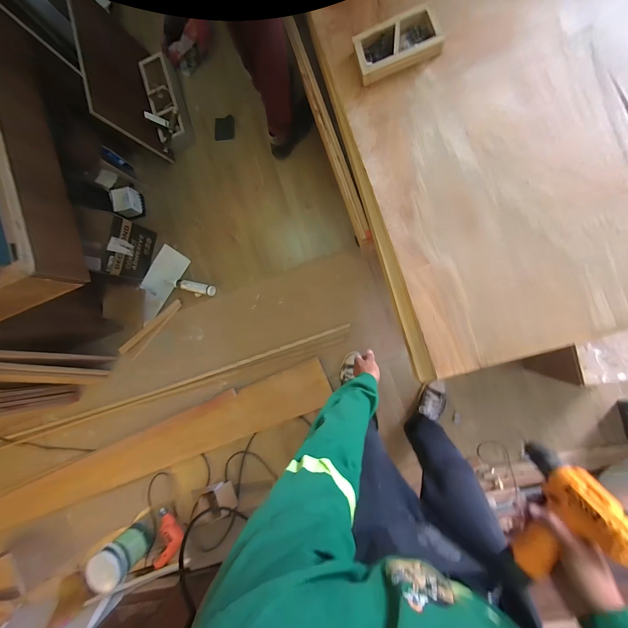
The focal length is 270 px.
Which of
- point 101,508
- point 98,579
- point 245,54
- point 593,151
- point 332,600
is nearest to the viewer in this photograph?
point 332,600

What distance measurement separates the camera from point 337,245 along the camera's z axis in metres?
1.256

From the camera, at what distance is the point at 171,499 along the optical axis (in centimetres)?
138.9

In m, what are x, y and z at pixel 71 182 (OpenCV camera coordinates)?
(-1.064, -0.578, 1.188)

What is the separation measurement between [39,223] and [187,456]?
1.206m

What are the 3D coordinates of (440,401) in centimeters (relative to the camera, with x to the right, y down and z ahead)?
(53.1, 36.7, 113.6)

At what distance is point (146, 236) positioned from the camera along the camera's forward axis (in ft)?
4.442

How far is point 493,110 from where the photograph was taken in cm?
68.2

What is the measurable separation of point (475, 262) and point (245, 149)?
1161mm

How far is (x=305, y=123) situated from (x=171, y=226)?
0.828 meters

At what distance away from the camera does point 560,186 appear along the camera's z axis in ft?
2.138

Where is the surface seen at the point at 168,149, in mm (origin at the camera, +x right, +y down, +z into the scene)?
(-715, -810, 1327)

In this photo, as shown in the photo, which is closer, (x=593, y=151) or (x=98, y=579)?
(x=593, y=151)

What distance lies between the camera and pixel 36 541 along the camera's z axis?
144.0cm

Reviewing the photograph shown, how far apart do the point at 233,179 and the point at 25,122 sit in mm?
710

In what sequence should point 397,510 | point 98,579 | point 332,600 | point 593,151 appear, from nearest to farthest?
point 332,600, point 397,510, point 593,151, point 98,579

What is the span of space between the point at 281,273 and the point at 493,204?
0.875 m

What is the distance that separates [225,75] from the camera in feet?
4.279

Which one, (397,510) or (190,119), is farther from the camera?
(190,119)

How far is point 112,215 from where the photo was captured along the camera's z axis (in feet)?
3.841

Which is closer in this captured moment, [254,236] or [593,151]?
[593,151]

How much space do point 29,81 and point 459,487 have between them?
5.572 feet

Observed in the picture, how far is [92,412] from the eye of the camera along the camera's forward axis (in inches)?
69.04
